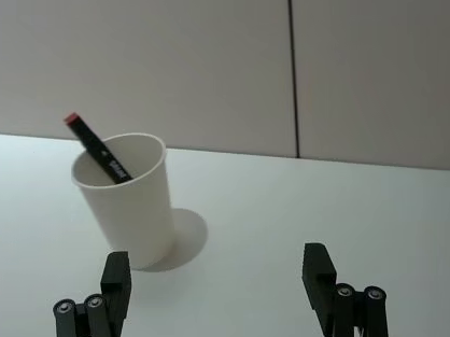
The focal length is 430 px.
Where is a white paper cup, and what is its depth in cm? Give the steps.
Position in the image: (130, 206)
Edge pixels: (97, 220), (167, 180)
Size in the image = √((167 − 97)² + (220 − 180)²) = 81 px
Actual size ≈ 7.3 cm
Depth = focal length × actual size / size in the image = 430 × 7.3 / 81 = 38.8 cm
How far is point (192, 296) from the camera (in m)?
0.388
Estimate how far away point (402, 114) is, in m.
0.456
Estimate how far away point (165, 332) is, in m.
0.362
